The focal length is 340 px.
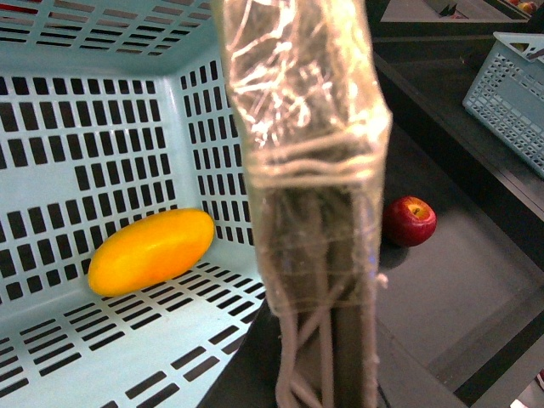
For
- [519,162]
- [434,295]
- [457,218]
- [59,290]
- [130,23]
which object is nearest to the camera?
[130,23]

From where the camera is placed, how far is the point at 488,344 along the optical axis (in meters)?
0.512

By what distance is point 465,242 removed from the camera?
64.0 cm

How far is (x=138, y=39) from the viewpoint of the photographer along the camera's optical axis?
0.261 meters

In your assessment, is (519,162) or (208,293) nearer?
(208,293)

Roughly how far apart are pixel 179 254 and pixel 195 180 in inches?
3.20

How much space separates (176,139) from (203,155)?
36 mm

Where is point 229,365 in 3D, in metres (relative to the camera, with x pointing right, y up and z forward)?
(-0.009, -0.032, 0.068)

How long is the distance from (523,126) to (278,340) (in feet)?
3.253

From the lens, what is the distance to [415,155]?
29.86 inches

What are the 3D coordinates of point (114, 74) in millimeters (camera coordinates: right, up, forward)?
(-140, 120, 299)

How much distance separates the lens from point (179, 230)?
1.039 ft

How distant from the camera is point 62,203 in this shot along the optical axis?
0.286m

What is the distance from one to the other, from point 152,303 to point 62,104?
18.1 cm

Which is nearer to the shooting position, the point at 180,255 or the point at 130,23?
the point at 130,23

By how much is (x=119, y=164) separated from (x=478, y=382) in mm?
515

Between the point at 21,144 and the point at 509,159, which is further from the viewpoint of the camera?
the point at 509,159

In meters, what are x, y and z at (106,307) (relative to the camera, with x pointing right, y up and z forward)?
(-0.138, -0.082, 0.283)

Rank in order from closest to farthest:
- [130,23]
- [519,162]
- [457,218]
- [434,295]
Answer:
1. [130,23]
2. [434,295]
3. [457,218]
4. [519,162]

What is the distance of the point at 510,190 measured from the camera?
26.05 inches

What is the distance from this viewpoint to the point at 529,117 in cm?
80.1

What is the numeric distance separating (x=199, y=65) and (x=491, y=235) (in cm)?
65.2

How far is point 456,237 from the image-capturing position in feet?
2.105
